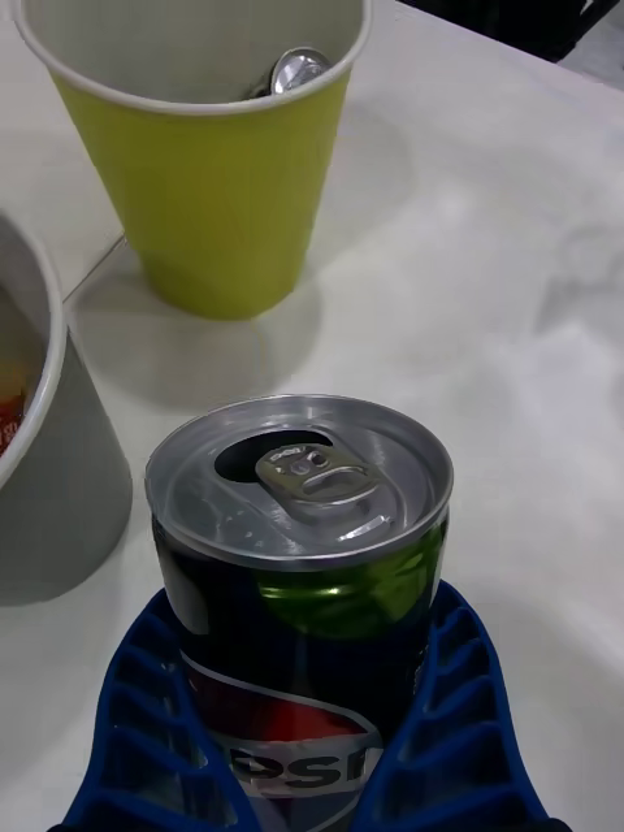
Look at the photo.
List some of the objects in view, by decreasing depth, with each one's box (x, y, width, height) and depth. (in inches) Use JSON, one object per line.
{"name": "yellow-green bucket", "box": [16, 0, 356, 318], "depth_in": 12.7}
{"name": "gray bucket", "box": [0, 213, 133, 391], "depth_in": 9.8}

